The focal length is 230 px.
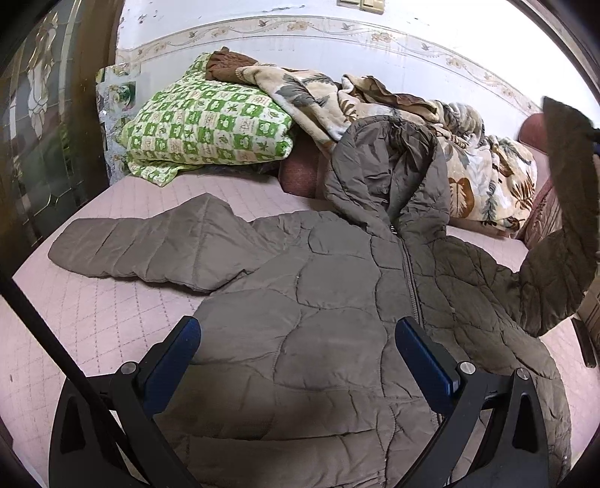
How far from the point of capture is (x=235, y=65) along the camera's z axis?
1.691 ft

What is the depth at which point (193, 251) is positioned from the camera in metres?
0.258

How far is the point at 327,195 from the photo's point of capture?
0.434 m

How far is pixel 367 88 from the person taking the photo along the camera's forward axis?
0.556 meters

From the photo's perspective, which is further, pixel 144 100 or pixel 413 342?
pixel 144 100

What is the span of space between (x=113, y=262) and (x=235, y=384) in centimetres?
26.0

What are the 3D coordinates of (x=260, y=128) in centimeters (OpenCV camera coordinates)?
(-8.0, -25.6, 43.6)

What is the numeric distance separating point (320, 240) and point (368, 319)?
15.1 centimetres

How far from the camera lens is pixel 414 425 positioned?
13.6 cm

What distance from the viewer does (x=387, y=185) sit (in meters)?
0.470

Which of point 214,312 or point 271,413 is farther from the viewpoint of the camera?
point 214,312

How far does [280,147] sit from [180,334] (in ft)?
1.478

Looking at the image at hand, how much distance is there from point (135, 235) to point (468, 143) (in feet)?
3.079

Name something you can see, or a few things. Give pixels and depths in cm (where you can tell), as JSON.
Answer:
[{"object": "bed", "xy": [94, 323]}, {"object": "blanket", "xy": [484, 173], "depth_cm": 47.2}]

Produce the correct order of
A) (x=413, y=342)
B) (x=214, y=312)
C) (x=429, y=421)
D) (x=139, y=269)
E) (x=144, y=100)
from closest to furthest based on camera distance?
(x=413, y=342), (x=429, y=421), (x=214, y=312), (x=139, y=269), (x=144, y=100)

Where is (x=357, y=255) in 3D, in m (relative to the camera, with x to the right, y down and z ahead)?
(0.085, 0.008, 0.331)

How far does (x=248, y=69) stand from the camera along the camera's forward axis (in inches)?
17.45

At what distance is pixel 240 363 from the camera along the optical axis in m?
0.173
